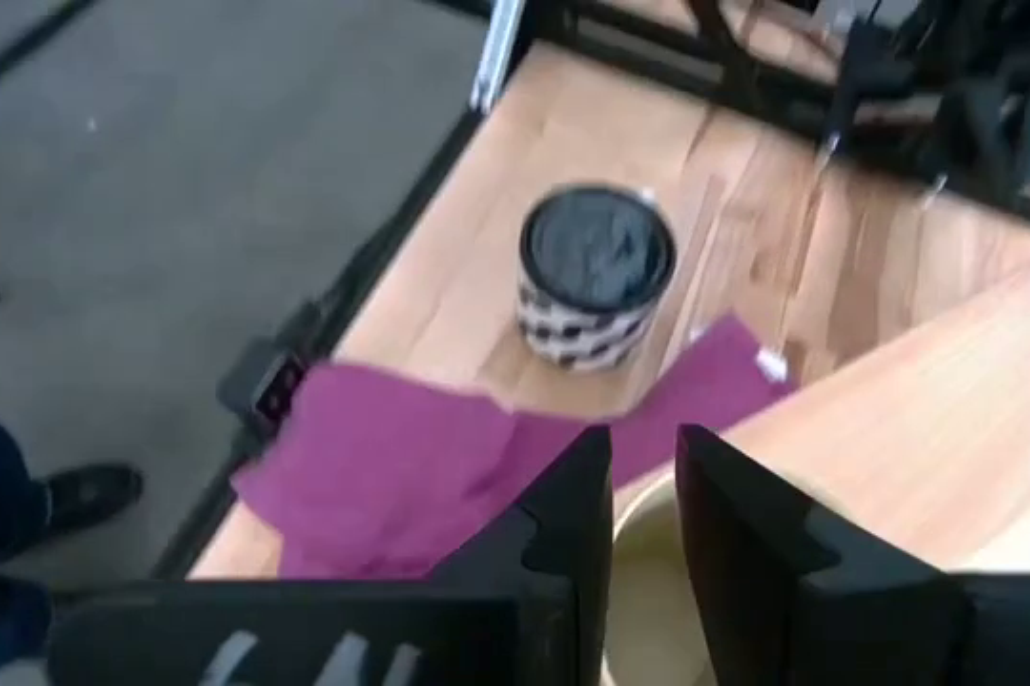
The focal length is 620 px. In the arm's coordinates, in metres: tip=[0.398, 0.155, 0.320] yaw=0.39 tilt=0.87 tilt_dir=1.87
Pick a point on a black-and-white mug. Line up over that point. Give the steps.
Black-and-white mug: at (584, 321)
Going straight down, the gripper lands at: (552, 620)
Offset right in the image ≈ 0.009 m
Offset up in the image ≈ 0.167 m
Image right, in the arm's axes = (cos(yaw), sin(yaw)) = (cos(0.39), sin(0.39)) = (0.925, 0.380)
Image up, in the arm's axes = (-sin(yaw), cos(yaw)) = (-0.380, 0.925)
Move = offset right × image right + offset up × image up = 0.009 × (0.925, 0.380) + 0.167 × (-0.380, 0.925) = (-0.055, 0.158) m
New position = tip + move = (0.398, 0.155) + (-0.055, 0.158) = (0.343, 0.313) m
Length of the move = √((-0.055)² + 0.158²) = 0.167 m
Already lined up (within 0.02 m)? 0.167 ≥ 0.02, so no
